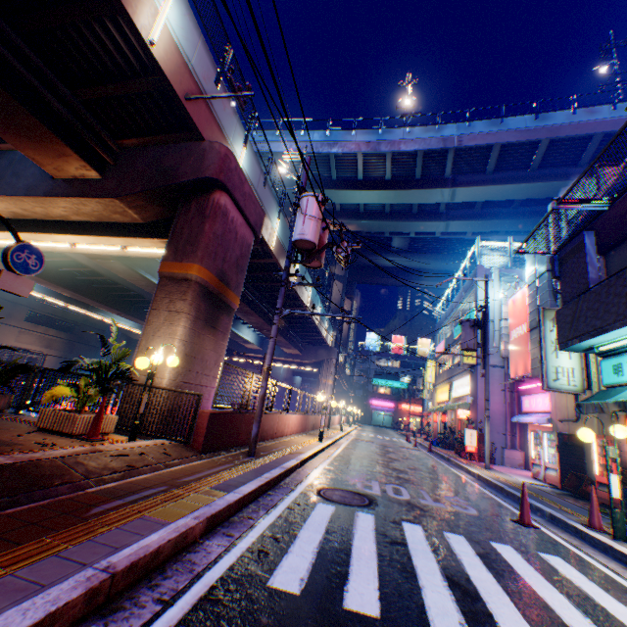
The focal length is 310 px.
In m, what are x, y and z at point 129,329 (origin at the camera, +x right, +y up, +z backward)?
(-27.14, -2.39, -46.31)

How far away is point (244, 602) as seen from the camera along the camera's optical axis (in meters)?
2.77

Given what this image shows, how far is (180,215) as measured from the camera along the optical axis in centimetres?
1025

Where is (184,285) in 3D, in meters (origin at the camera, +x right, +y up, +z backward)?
(-3.91, 0.85, -9.52)

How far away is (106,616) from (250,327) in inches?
1365

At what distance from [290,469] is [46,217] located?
1332 centimetres

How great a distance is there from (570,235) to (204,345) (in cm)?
1176

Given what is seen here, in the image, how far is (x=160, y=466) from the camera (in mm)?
5824

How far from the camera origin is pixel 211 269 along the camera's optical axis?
33.0ft

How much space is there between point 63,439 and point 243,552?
4.74m

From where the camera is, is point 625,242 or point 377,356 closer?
point 625,242

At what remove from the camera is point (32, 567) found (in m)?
2.43

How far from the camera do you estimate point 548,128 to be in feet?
82.4

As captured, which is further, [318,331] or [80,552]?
[318,331]

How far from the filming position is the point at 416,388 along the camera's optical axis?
43531mm

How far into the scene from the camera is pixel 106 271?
26.3 metres

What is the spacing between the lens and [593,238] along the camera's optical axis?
8.62 meters

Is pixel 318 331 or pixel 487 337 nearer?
pixel 487 337

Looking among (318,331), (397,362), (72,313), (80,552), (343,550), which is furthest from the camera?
(397,362)

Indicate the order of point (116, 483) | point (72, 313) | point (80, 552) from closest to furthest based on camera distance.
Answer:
point (80, 552) → point (116, 483) → point (72, 313)

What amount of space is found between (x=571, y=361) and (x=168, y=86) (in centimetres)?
1674

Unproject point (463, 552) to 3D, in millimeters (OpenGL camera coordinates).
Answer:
(2262, -3588, -4715)

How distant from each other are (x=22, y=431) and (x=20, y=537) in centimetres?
461
